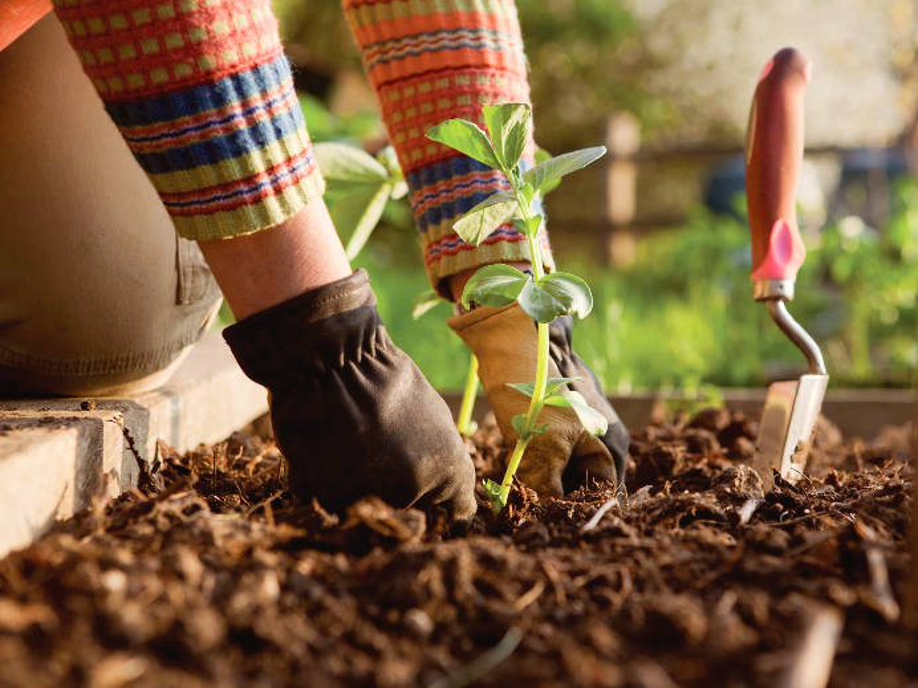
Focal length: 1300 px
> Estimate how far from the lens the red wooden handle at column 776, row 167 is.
85.6 cm.
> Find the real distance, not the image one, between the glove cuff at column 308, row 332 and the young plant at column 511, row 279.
11.5 cm.
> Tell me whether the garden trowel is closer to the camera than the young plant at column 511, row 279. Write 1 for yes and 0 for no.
0
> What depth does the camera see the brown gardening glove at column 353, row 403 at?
72.3 cm.
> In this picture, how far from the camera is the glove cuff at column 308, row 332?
71.0 cm.
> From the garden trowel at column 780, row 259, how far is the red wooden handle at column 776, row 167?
6.1 cm.
